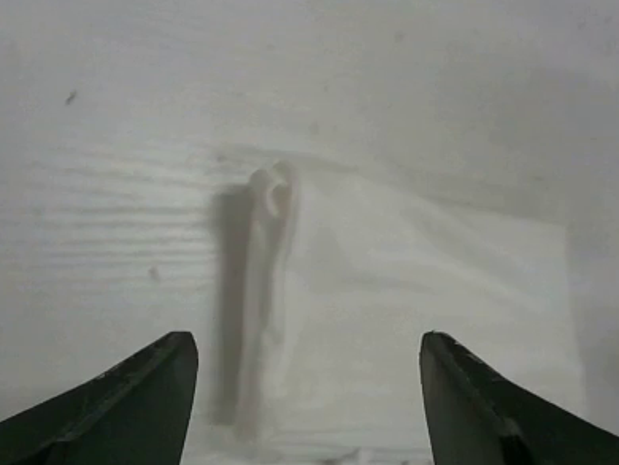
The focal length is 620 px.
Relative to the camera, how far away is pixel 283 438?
0.22 metres

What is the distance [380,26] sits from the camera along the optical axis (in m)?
0.28

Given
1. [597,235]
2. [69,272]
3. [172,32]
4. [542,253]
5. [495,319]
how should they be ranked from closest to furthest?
1. [69,272]
2. [172,32]
3. [495,319]
4. [542,253]
5. [597,235]

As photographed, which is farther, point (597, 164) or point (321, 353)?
point (597, 164)

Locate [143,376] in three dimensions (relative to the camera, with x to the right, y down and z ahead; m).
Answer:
(-0.030, 0.026, 0.112)

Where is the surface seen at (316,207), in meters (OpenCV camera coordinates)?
(0.003, -0.010, 0.249)

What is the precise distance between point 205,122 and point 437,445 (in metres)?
0.15

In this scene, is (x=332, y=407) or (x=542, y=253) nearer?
(x=332, y=407)

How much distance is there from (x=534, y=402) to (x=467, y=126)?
0.22 meters

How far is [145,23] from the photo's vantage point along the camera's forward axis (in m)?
0.23

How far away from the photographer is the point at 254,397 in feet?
0.72

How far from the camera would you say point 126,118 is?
0.22 meters

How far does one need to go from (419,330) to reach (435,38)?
0.14 metres

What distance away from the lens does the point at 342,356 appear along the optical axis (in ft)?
0.80

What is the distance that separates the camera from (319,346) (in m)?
0.24

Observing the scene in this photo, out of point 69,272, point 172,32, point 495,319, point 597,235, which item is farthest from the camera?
point 597,235

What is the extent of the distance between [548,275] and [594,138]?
0.09m

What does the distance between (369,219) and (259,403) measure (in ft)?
0.30

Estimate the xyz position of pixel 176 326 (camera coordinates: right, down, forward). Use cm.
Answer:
(-4.6, 3.3, 21.7)

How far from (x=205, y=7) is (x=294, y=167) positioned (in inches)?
2.74

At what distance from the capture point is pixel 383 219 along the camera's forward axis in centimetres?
26.6

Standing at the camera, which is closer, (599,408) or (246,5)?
(246,5)

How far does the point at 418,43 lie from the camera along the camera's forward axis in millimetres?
293
